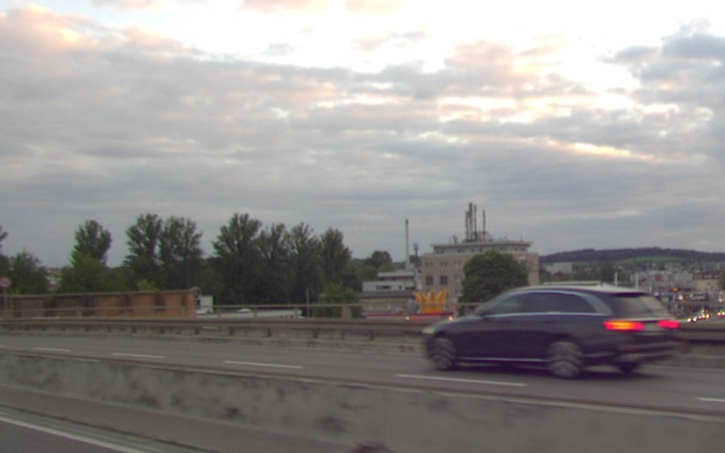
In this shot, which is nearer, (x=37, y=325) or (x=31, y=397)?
(x=31, y=397)

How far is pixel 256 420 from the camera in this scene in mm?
9565

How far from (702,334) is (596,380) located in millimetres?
2072

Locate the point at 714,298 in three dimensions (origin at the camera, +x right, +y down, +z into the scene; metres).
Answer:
(5.26, 1.02, 12.35)

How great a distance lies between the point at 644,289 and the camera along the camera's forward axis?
12503 millimetres

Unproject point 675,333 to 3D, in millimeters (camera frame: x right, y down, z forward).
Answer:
(4412, 1457, 11758)

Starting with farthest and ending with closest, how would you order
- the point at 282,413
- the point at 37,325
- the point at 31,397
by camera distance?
the point at 37,325
the point at 31,397
the point at 282,413

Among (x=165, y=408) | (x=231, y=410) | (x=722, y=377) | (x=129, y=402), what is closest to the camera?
(x=231, y=410)

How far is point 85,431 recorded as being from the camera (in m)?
10.9

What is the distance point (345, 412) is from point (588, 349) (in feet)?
19.2

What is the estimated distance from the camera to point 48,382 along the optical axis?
1453cm

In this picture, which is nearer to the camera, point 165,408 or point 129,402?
point 165,408

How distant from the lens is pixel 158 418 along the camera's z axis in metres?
11.0

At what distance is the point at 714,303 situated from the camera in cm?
1223

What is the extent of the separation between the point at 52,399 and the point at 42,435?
3.17 m

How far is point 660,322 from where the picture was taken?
11.9 m

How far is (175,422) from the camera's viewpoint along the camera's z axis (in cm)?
1062

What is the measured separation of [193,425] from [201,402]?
1.46ft

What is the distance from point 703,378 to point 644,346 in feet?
4.77

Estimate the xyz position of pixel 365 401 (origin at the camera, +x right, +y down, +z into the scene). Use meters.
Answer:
(0.04, 1.58, 8.18)

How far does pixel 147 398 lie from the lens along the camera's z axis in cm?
1173

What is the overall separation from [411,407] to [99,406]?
6.44 meters

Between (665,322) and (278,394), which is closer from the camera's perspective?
(278,394)
